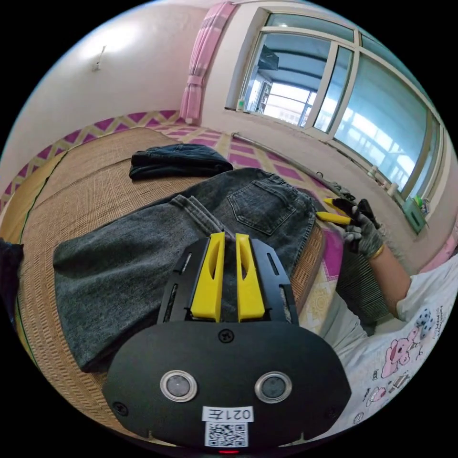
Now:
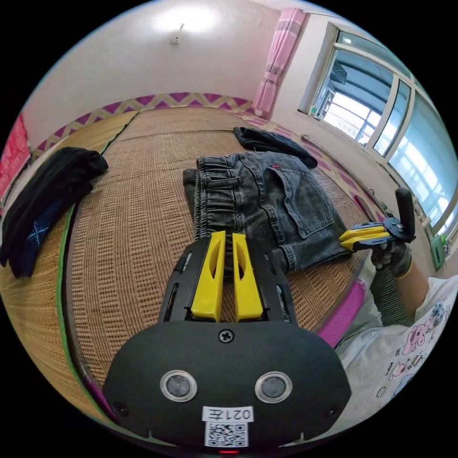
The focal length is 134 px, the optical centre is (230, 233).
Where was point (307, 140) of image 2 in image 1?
[238, 137]
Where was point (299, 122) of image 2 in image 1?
[229, 120]
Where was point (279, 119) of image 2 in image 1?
[208, 122]
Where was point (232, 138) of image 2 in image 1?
[128, 168]
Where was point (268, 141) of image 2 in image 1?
[158, 160]
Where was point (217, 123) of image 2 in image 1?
[127, 149]
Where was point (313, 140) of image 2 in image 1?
[244, 137]
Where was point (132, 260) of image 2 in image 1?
out of view
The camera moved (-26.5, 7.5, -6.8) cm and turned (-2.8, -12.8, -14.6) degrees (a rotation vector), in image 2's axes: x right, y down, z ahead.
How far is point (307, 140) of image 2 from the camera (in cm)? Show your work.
Same point in image 1: (238, 137)
Lens distortion: too large to triangulate
Estimated depth ~ 113.0 cm
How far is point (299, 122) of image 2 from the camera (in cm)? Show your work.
Same point in image 1: (229, 120)
Lens distortion: too large to triangulate
Estimated depth ~ 115.6 cm
